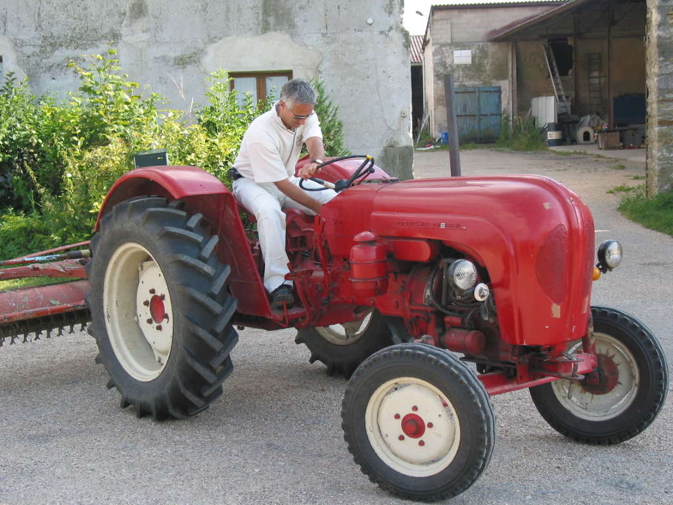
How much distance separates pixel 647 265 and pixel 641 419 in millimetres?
4975

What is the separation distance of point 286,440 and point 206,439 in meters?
0.39

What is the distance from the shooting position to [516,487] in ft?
11.2

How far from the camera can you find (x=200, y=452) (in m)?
3.92

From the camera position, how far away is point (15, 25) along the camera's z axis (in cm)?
1013

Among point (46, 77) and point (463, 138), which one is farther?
point (463, 138)

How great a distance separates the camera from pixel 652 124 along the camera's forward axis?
444 inches

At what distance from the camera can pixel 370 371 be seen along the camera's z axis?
3.36m

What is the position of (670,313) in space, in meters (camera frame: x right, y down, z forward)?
(2.51, 0.46, 6.38)

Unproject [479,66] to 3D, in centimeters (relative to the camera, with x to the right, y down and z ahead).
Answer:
(468, -609, 2772)

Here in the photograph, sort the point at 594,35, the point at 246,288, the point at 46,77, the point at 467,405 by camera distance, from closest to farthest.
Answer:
the point at 467,405 < the point at 246,288 < the point at 46,77 < the point at 594,35

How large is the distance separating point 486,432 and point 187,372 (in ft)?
5.31

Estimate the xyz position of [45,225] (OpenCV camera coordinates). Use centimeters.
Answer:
(-300, -28, 873)

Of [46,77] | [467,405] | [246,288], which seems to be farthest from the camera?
[46,77]

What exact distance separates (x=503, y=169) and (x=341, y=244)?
14510 mm

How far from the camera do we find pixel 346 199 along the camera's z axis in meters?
4.08

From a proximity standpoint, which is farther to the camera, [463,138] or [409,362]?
[463,138]

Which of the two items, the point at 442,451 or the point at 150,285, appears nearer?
the point at 442,451

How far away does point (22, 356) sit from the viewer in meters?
5.91

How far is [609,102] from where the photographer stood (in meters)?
23.9

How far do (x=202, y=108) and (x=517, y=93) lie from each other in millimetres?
19579

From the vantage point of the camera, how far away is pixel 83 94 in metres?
9.81

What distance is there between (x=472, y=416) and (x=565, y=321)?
0.60 m
